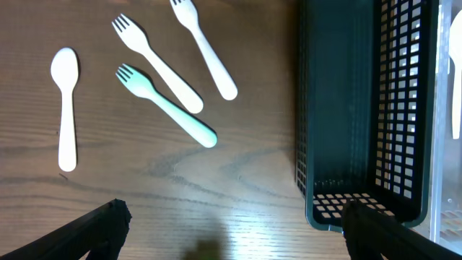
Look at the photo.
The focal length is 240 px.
Prompt: What is the remaining forward travel for the fingers to reach the white spoon near [65, 65]?
Response: About 0.233 m.

Prompt: In end-effector terms, how much left/right and up/down until the tool tip points at the white fork near [131, 33]?
Response: Left 0.129 m and up 0.052 m.

Prompt: vertical distance from gripper axis to the white spoon near [65, 65] (gripper frame)?
Response: Up 0.016 m.

Prompt: How far am I from the white handle near [188, 97], measured at the fingertips?
Response: About 0.232 m.

Prompt: Sideways move to line up with the white spoon near [65, 65], please.
Response: Left 0.215 m.

